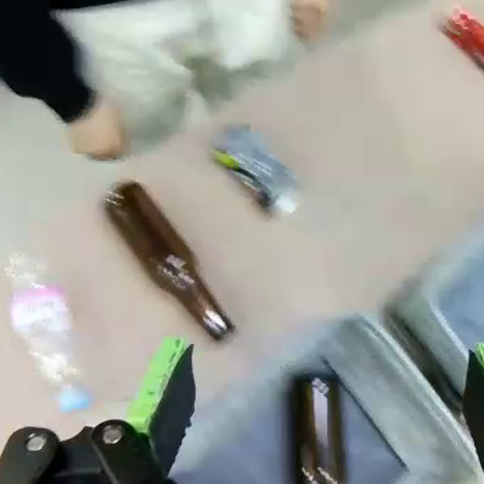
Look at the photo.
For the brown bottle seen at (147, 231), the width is 4.9 cm.
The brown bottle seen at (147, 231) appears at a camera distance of 51.0 cm.
